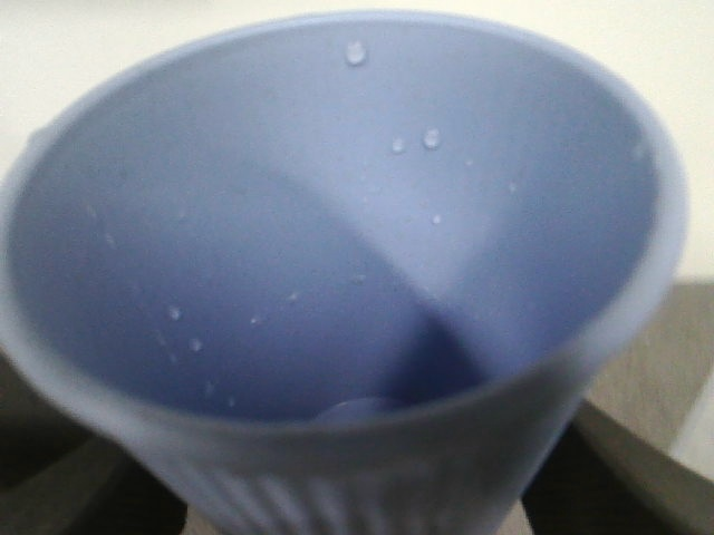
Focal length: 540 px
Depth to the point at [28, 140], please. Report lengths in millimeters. Roughly 428mm from the viewpoint.
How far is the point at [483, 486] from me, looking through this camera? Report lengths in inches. It's roughly 2.7in from the lens.
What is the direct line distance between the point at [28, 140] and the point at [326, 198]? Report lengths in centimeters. I'd say 40.4cm.
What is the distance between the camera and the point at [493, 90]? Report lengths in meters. About 0.097m from the camera.
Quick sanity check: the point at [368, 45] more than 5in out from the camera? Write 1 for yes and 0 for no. 0
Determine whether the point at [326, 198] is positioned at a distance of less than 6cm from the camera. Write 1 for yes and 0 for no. 0
